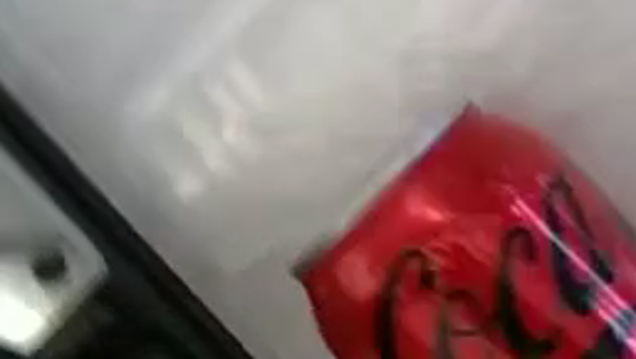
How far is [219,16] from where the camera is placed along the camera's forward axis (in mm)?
214

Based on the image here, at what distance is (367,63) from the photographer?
20.5cm

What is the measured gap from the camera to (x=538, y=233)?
0.495 ft

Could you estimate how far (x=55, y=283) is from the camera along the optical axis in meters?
0.22

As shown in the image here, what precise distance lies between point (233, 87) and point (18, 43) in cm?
5.9

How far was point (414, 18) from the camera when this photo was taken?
19.8 cm

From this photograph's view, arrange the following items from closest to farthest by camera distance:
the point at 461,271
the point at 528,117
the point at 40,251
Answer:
the point at 461,271
the point at 528,117
the point at 40,251

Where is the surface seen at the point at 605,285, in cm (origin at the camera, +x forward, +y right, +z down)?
(14.8, 5.6, 2.0)

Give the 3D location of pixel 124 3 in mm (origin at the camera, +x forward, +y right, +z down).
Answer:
(221, -47, -43)

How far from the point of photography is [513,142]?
15.9 centimetres

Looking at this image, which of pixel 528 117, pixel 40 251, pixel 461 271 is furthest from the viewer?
pixel 40 251

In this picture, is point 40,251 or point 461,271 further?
point 40,251

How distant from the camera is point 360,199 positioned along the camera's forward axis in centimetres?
21.5

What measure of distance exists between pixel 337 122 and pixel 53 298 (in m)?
0.09

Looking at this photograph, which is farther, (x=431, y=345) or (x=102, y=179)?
(x=102, y=179)

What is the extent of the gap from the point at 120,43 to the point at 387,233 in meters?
0.10

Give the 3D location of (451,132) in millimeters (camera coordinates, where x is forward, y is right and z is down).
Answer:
(163, 27, -10)

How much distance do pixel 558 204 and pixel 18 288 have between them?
142 millimetres

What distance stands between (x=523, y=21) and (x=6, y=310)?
150 mm

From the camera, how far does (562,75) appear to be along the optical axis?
0.624 ft

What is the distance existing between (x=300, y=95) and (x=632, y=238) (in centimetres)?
9.3

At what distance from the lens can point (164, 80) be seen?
8.78 inches
